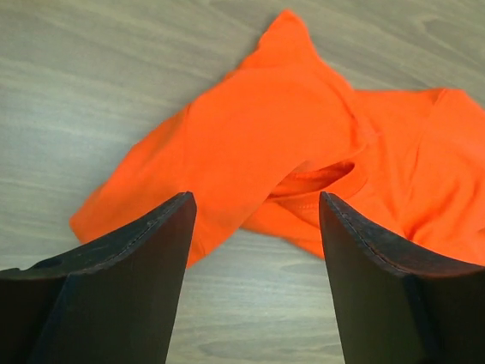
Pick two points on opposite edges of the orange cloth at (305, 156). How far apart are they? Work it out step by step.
Physical span ≈ 19.8 cm
Edges: (305, 26), (305, 249)
Apparent span = 249 − 26 = 223 px
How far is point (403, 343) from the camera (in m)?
0.066
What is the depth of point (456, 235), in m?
0.337
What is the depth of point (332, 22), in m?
0.330
